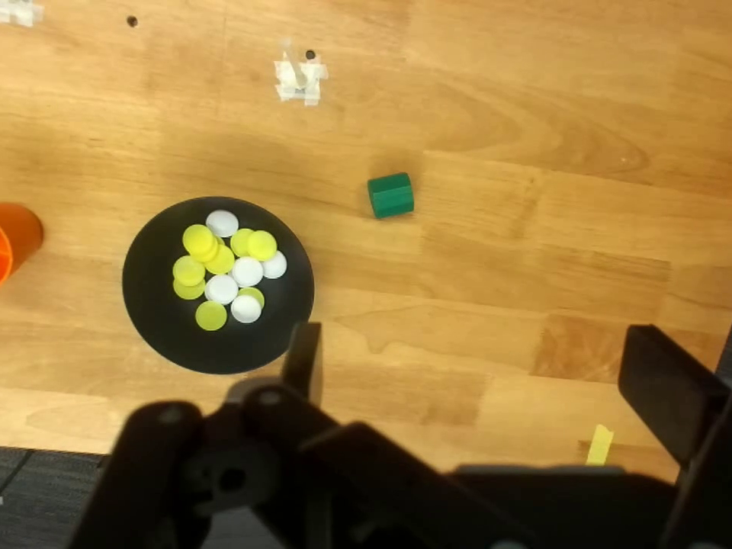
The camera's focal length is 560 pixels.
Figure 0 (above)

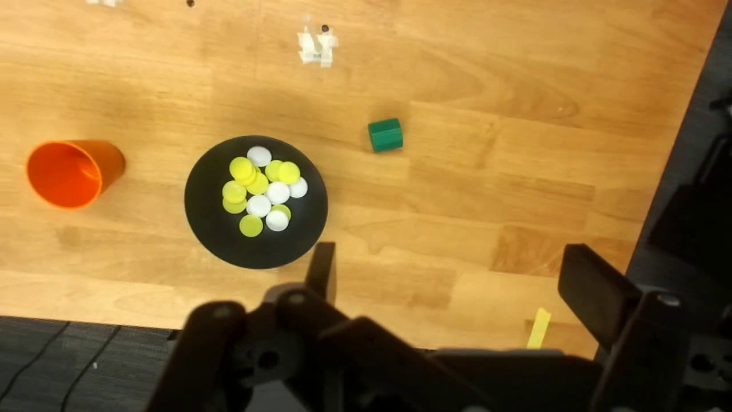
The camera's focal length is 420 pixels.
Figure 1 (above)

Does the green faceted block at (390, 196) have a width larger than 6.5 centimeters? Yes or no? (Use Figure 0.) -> no
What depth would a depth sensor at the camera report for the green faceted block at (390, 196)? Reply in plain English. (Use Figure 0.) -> Roughly 52.3 centimeters.
